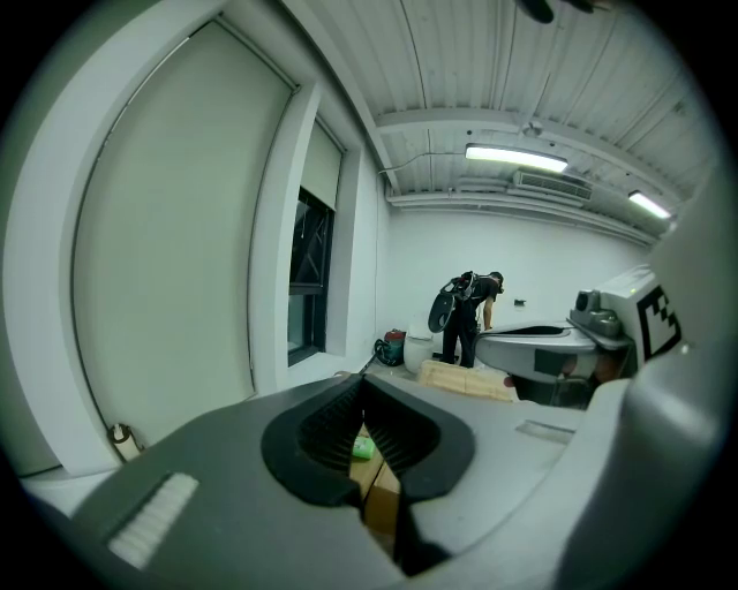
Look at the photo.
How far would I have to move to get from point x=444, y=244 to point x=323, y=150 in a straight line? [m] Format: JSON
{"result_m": 2.24}

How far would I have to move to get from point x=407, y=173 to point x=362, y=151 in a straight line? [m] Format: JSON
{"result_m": 1.10}

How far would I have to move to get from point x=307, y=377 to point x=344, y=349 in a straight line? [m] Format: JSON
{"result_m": 0.51}

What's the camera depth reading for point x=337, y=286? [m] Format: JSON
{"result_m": 1.63}

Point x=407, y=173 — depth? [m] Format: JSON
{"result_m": 2.39}

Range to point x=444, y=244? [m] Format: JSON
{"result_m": 2.70}

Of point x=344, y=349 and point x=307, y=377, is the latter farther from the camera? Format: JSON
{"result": false}

